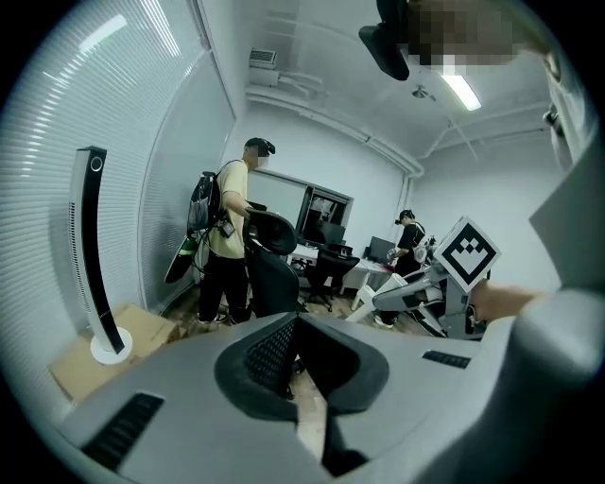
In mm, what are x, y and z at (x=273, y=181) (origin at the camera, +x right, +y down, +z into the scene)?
(-455, -1048, 2298)

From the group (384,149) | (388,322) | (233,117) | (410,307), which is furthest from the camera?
(384,149)

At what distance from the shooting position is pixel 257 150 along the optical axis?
901mm

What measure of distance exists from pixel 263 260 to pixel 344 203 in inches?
97.53

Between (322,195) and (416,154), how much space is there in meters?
2.30

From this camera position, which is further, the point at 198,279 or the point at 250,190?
the point at 250,190

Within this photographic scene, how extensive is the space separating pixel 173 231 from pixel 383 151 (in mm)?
3392

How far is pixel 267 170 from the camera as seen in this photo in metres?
2.14

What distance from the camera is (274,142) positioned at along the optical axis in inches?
79.93

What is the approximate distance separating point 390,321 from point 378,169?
109.55 inches

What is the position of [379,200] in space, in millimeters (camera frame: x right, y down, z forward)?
(1591, -850, 2579)

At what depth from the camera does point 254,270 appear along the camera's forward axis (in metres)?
0.59

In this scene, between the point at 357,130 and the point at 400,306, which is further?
the point at 357,130

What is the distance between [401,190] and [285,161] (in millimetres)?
2509

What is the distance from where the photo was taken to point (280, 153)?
2.10 meters

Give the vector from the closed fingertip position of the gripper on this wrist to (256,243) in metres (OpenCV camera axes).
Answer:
(-0.181, -0.052, 0.439)

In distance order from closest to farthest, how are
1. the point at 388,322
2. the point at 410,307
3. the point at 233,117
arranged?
the point at 410,307 → the point at 233,117 → the point at 388,322

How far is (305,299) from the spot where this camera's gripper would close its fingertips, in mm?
2218

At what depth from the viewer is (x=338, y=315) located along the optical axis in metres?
1.93

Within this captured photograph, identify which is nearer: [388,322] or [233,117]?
[233,117]

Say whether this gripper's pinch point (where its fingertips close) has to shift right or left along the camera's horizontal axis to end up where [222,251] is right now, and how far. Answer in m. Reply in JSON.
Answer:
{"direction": "left", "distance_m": 0.544}

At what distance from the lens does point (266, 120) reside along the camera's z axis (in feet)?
6.25

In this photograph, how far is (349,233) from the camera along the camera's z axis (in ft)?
8.50

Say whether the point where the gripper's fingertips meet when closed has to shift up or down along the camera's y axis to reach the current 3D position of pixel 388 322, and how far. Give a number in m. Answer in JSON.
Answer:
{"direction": "down", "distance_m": 1.210}

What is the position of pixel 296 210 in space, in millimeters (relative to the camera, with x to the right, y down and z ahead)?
(-71, -585, 2491)

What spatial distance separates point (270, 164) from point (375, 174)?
1994 millimetres

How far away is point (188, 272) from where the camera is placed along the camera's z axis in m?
1.53
